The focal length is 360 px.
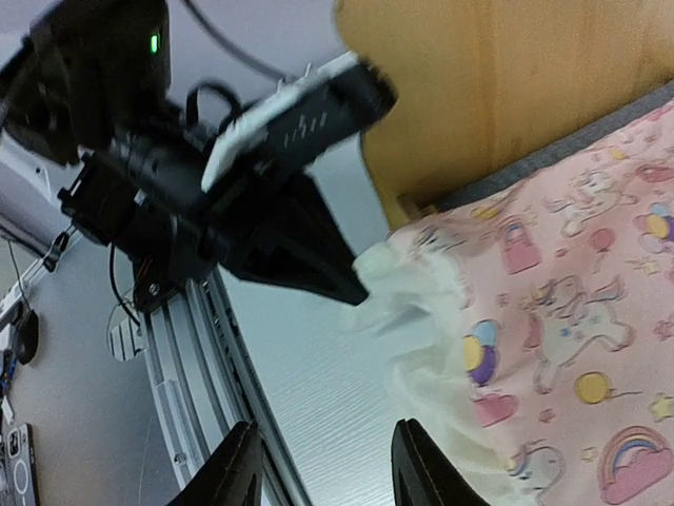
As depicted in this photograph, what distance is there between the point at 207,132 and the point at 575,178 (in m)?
0.220

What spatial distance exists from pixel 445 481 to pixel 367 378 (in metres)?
0.233

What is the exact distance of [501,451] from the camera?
127 millimetres

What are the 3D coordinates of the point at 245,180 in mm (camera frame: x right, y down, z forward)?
(-41, -36, 173)

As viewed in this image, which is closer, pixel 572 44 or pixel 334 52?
pixel 572 44

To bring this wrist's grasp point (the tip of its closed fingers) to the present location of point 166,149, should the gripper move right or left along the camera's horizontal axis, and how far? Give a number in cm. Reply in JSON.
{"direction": "left", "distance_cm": 8.8}

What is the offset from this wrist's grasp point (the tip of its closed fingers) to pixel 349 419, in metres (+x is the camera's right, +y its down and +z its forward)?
(0.017, 0.083, 0.182)

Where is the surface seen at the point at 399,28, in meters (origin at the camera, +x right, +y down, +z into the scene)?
(0.033, -0.105, 0.146)

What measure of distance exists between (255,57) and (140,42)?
1.455 feet

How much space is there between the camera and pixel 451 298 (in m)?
0.168

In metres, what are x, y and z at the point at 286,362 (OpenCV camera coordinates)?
(-0.039, 0.099, 0.320)

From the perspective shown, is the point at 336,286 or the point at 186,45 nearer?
the point at 336,286

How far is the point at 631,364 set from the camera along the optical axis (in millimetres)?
109

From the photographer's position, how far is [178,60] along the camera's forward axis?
45.5cm

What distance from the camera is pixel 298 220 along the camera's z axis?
18.9 cm

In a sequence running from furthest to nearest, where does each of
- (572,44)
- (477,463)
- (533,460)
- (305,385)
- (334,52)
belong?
(334,52)
(305,385)
(572,44)
(477,463)
(533,460)

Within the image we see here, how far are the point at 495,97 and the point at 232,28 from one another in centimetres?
43.2

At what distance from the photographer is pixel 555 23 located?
0.162 metres

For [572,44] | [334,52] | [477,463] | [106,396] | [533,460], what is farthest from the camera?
[334,52]

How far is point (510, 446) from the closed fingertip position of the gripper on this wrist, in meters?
0.088

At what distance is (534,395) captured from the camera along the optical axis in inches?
5.01

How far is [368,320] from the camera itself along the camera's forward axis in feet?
1.026

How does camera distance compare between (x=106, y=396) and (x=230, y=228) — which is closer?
(x=230, y=228)

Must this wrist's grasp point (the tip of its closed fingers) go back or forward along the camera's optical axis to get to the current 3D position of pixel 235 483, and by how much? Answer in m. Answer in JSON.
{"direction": "back", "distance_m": 0.024}

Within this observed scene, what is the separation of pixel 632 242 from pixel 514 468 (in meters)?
0.119

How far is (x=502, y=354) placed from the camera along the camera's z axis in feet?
0.463

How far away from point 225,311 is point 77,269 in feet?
1.137
